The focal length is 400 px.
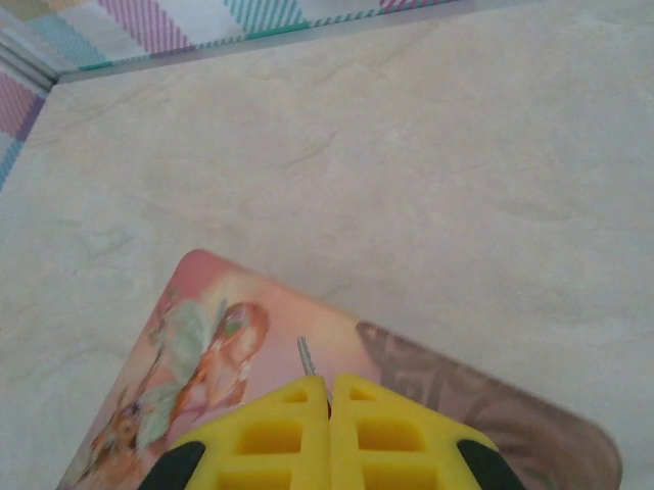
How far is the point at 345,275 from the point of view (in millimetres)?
304

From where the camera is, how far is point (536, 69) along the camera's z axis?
29.8cm

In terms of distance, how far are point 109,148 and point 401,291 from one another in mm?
423

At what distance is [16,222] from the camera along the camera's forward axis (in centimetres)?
53.8

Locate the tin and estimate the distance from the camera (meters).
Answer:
(204, 357), 0.227 meters

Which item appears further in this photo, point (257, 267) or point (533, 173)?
point (257, 267)

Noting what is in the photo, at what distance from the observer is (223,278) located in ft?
0.792

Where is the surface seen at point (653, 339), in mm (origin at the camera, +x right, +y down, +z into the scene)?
(178, 50, 214)

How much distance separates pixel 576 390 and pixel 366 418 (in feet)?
0.671

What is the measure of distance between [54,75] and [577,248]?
0.809 metres

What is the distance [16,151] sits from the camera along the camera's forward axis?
0.671 metres

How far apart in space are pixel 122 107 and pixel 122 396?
424mm

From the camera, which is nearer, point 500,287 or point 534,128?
point 500,287

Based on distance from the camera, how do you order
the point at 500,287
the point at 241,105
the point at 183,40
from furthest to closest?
the point at 183,40
the point at 241,105
the point at 500,287

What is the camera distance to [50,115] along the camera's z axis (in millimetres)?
610

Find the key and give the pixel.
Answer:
(305, 355)

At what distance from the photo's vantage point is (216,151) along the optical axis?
41.7 cm

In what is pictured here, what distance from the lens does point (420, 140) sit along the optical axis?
0.319 meters

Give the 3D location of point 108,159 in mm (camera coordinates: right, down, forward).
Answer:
(-266, -108, 497)
